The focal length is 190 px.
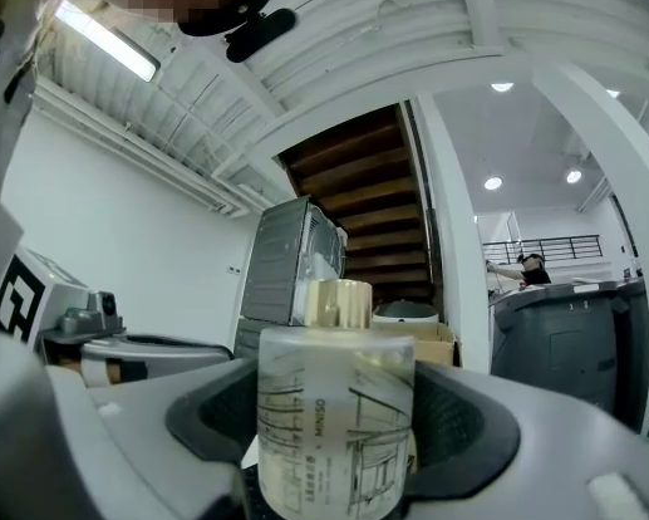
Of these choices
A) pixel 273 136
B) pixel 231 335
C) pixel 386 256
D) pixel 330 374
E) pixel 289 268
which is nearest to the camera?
pixel 330 374

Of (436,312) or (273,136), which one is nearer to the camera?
(436,312)

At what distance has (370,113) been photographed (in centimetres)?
144.2

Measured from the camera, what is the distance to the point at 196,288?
2.259 metres

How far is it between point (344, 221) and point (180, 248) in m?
2.083

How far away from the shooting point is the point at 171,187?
6.659 ft

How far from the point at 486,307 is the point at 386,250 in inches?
69.14

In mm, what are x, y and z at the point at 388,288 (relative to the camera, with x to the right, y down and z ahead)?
(876, 385, 2484)

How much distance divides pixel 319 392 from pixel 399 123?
1.744 m

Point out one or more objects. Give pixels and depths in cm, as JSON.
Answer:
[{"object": "frosted bottle", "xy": [335, 423], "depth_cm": 6.1}]

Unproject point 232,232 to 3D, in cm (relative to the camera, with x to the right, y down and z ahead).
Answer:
(-141.4, -42.3, 279.2)

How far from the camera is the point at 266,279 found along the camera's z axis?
1.176 metres

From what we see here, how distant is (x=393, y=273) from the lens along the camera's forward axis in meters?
2.301

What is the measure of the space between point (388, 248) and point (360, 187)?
0.770 metres

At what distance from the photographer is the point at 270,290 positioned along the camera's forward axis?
112.3cm

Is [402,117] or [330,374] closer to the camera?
[330,374]

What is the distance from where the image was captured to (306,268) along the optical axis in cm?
113.6

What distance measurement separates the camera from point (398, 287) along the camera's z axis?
2.410 m
